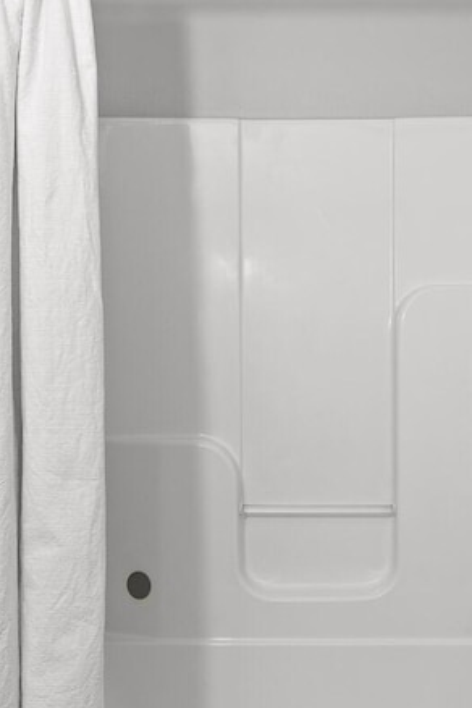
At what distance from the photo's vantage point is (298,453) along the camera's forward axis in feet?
8.55

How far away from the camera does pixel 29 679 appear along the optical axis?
165 centimetres

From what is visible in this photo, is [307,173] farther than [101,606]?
Yes

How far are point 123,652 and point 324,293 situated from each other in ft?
3.36

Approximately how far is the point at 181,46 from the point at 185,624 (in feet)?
4.90

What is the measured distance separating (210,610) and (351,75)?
143cm

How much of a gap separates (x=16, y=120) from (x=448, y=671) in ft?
5.46

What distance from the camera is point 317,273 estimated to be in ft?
8.57

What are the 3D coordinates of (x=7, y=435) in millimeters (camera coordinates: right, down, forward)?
(-357, 129, 1629)

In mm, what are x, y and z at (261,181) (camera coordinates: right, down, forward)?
(66, -437, 2627)

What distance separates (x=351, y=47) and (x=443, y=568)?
4.50ft

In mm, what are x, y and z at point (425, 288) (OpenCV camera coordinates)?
(483, -166, 2584)

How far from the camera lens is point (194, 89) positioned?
2.72m

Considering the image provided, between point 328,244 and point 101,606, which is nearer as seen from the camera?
point 101,606

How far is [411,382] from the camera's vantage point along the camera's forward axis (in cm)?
258

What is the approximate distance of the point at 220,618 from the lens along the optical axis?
2.58 metres

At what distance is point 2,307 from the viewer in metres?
1.63

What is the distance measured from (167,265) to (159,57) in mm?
559

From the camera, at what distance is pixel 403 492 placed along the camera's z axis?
2565 mm

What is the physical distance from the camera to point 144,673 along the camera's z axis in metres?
2.52
